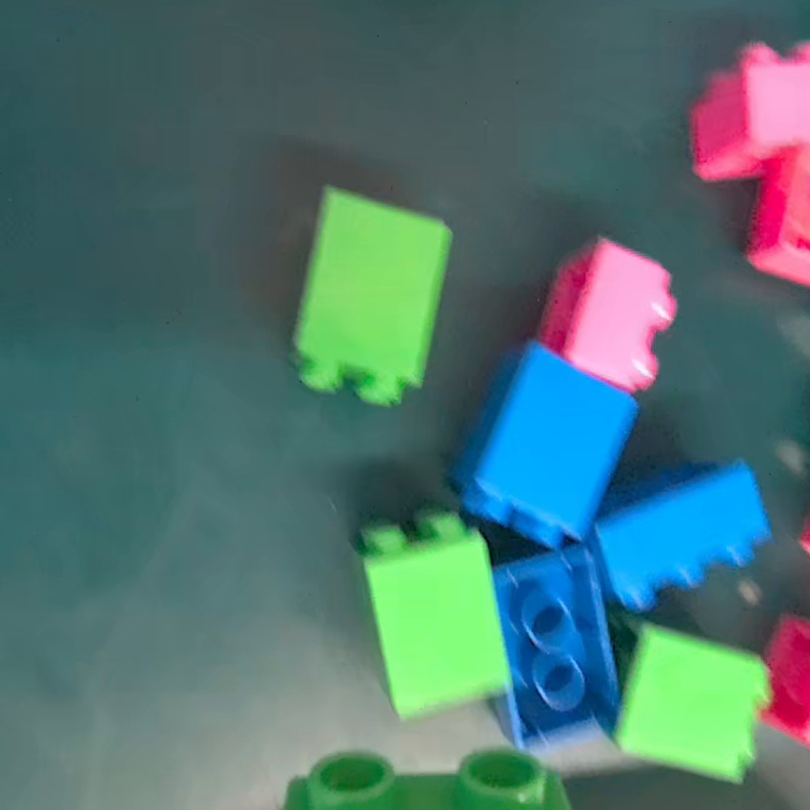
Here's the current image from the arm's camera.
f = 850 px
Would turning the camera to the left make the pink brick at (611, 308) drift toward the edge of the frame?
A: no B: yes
B
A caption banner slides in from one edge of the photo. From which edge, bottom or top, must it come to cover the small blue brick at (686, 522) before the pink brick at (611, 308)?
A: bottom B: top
A
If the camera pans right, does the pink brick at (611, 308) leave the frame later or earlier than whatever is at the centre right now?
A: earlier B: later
B
